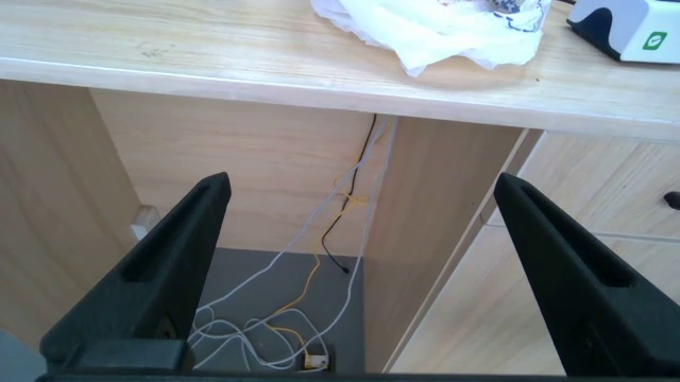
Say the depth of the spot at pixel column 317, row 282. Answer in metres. 1.203 metres
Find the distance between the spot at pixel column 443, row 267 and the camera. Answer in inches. 19.5 inches
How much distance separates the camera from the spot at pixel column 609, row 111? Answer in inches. 11.3 inches
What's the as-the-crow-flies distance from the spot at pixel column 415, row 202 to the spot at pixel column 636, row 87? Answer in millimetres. 374 millimetres
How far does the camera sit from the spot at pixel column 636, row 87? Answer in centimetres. 32.7 centimetres
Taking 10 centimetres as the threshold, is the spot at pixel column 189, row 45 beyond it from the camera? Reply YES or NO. YES
